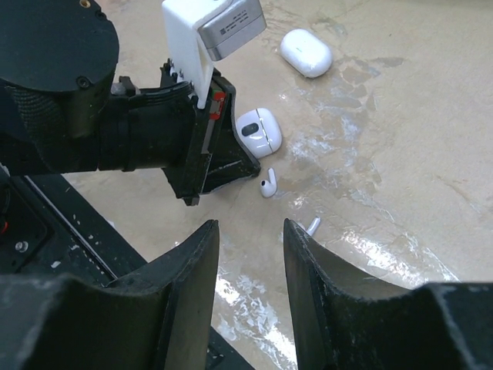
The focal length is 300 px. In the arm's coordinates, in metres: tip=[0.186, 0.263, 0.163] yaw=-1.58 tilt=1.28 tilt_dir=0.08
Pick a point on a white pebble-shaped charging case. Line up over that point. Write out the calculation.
White pebble-shaped charging case: at (302, 49)
Going straight down, the gripper lands at: (295, 268)
Offset right in the picture ≈ 0.025 m
Offset up in the picture ≈ 0.227 m
Picture right, in the arm's axes = (cos(yaw), sin(yaw)) = (cos(-1.58), sin(-1.58)) = (-0.009, -1.000)
Picture up, in the arm's axes = (-sin(yaw), cos(yaw)) = (1.000, -0.009)
Move = offset right · picture right + offset up · picture up = 0.025 · (-0.009, -1.000) + 0.227 · (1.000, -0.009) = (0.227, -0.027) m
Target = tip + move = (0.186, 0.263) + (0.227, -0.027) = (0.413, 0.236) m
Length of the move = √(0.227² + (-0.027)²) = 0.229 m
Lined up before the move (within 0.02 m)? 0.229 ≥ 0.02, so no
